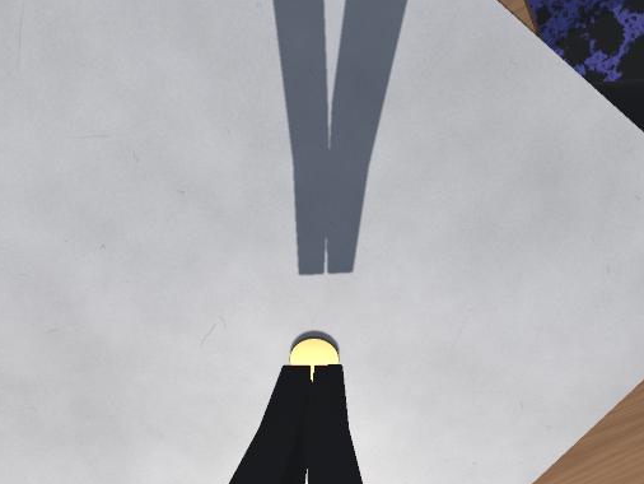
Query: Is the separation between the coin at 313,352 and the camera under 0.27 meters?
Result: yes
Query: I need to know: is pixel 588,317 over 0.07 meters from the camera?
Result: yes
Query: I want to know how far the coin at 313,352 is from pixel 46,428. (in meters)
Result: Somewhere around 0.112 meters.
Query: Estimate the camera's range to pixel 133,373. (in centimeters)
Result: 17.6 centimeters from the camera.
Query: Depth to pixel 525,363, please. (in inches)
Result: Roughly 6.7 inches.
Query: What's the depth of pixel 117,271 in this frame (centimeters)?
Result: Close to 16.5 centimeters.
